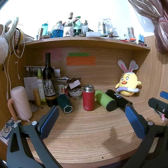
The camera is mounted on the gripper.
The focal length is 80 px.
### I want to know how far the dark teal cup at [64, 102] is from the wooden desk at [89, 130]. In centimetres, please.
17.9

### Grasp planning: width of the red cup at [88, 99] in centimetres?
5.9

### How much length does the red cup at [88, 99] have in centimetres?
13.5

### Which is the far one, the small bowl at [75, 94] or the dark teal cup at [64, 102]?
small bowl

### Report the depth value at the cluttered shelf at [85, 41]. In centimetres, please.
34.9

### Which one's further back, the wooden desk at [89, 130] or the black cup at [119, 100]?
black cup

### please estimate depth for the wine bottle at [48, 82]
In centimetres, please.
35.7

